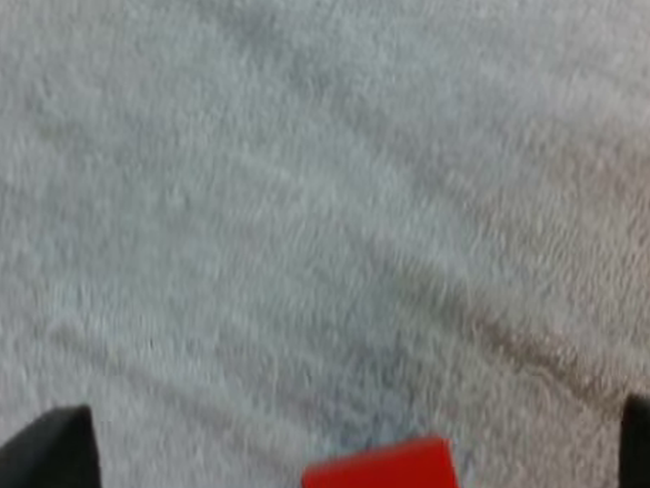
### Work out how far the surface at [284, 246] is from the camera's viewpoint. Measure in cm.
approximately 28.5 centimeters

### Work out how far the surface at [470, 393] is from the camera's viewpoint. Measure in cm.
approximately 27.9 centimeters

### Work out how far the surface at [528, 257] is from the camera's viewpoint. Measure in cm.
approximately 28.4 centimeters

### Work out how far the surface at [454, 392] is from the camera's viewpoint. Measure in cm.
approximately 27.9 centimeters

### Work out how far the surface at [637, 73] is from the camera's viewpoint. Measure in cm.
approximately 29.0 centimeters

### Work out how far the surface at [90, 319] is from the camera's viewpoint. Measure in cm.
approximately 28.2 centimeters

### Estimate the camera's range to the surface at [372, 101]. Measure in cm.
approximately 28.9 centimeters

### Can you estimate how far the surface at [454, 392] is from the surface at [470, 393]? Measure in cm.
approximately 0.5 centimeters

